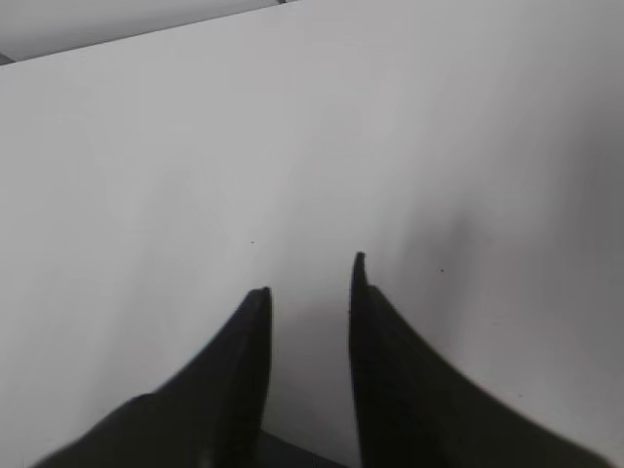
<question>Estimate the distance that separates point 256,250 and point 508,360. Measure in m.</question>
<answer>0.139</answer>
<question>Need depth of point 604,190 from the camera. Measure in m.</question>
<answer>0.184</answer>
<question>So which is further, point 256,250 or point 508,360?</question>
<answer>point 256,250</answer>
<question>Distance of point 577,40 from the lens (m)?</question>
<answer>0.203</answer>
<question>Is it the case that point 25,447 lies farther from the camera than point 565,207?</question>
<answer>Yep.</answer>
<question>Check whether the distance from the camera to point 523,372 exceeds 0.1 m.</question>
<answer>Yep.</answer>
